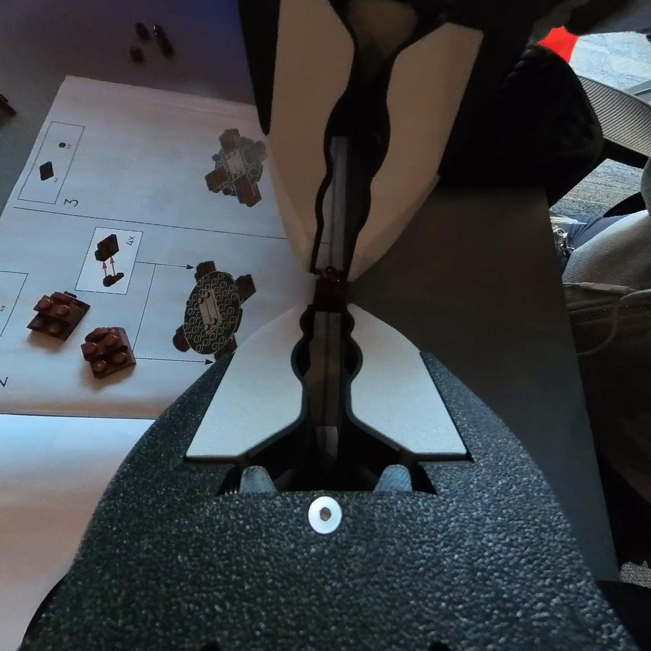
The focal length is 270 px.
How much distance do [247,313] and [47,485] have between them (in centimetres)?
10.4

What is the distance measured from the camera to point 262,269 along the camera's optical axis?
0.495ft

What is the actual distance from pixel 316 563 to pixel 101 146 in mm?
224

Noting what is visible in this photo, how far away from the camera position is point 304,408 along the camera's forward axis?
0.246ft

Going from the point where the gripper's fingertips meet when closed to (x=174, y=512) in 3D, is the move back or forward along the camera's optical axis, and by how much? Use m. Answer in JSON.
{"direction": "back", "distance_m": 0.090}

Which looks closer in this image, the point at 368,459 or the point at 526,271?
the point at 368,459

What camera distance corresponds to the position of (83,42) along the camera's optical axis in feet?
0.584

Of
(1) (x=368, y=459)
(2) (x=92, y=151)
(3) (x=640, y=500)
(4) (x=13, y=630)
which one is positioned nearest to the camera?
(1) (x=368, y=459)

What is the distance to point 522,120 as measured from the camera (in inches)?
7.21

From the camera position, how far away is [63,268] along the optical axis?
0.137 meters

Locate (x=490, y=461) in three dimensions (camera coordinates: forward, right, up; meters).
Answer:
(0.062, 0.037, -0.031)

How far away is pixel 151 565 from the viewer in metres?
0.044

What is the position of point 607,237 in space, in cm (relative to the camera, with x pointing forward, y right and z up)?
(23.6, 24.4, 7.6)

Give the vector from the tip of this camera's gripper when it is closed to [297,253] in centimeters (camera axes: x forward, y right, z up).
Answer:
(-1.8, -1.3, 2.4)

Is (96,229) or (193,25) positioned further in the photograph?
(193,25)

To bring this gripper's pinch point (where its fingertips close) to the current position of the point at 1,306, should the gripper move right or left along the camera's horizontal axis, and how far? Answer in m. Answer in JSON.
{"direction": "left", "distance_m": 0.152}

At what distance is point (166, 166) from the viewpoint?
0.161 meters

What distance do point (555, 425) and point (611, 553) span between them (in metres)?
0.060

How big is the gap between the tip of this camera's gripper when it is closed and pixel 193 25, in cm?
23.2

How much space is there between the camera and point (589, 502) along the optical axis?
138 mm

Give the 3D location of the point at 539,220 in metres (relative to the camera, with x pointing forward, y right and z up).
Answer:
(0.186, 0.146, 0.071)

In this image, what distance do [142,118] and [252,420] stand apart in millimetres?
202

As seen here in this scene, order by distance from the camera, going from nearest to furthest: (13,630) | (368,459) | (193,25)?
1. (368,459)
2. (13,630)
3. (193,25)

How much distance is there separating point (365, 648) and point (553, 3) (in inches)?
10.45

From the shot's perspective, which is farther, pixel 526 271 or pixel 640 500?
pixel 640 500

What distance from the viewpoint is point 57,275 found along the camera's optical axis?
0.136 m

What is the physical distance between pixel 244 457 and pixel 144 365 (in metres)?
0.094
